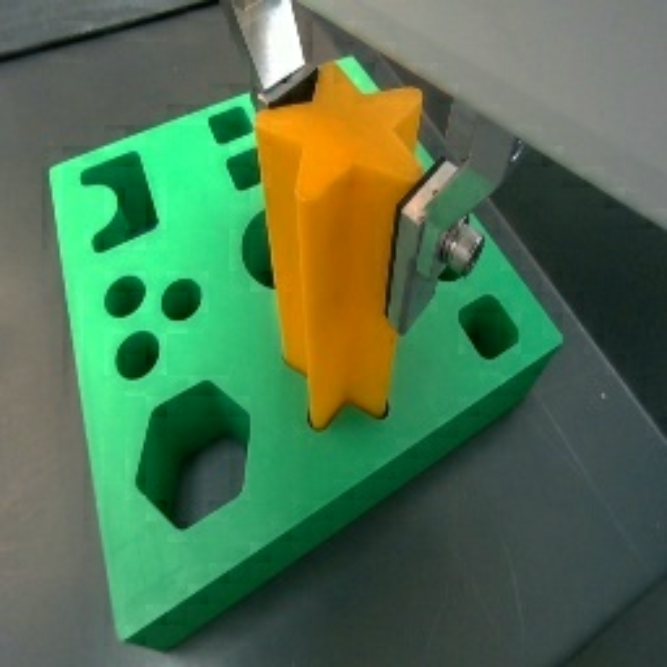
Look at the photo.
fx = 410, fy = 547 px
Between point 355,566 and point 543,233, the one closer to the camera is point 355,566.
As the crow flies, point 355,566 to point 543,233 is 0.212 m.
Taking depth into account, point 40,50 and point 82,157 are 0.231 m apart.
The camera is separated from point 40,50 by 0.410 m.
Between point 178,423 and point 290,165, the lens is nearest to point 290,165.
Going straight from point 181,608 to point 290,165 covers 0.134 m.
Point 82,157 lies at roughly 0.266 m from the camera.
